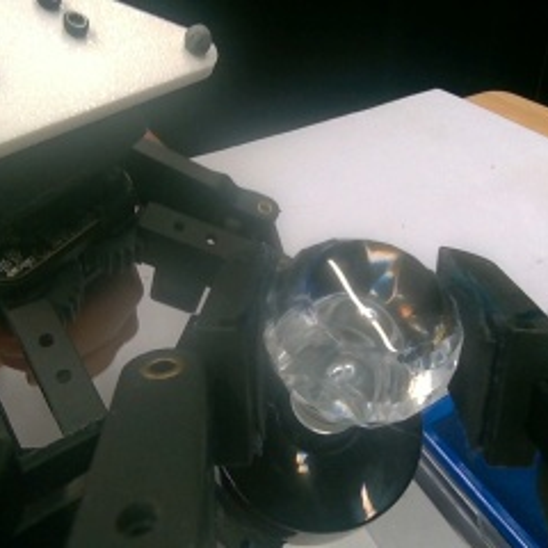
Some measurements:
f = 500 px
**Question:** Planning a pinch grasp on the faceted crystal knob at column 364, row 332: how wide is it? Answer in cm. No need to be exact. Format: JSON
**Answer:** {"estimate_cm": 4}

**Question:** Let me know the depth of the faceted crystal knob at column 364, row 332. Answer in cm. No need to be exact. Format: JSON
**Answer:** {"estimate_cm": 9}

